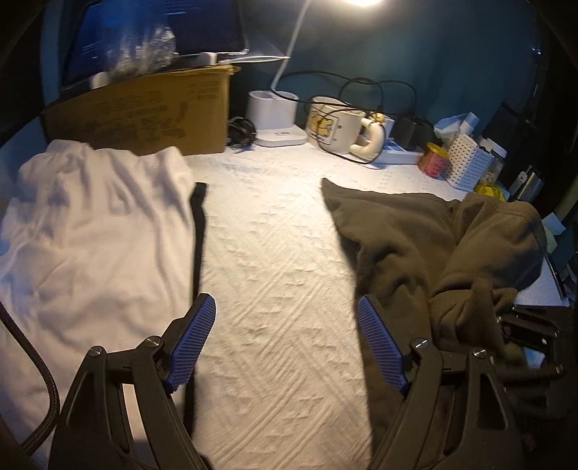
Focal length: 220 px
depth gap the spot at (348, 158) vs the spot at (188, 387) (cm)	24
closer one (the spot at (258, 291), the spot at (290, 121))	spot at (258, 291)
farther target (the spot at (316, 402), the spot at (186, 252))	spot at (186, 252)
